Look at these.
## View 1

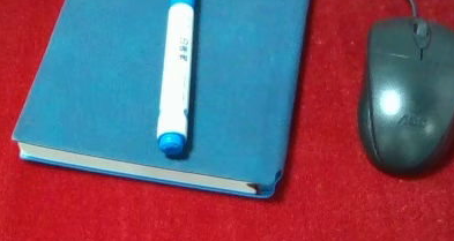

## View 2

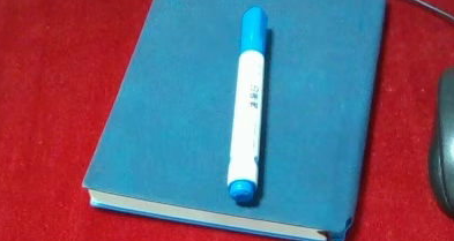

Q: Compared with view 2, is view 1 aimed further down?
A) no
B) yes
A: B) yes
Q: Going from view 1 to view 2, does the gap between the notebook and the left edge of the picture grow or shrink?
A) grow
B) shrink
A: A) grow
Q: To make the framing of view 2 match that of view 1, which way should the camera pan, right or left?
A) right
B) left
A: A) right
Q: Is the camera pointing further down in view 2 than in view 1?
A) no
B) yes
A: A) no
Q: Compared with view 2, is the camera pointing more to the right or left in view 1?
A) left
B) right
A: B) right
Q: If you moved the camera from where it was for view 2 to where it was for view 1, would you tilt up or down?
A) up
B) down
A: B) down
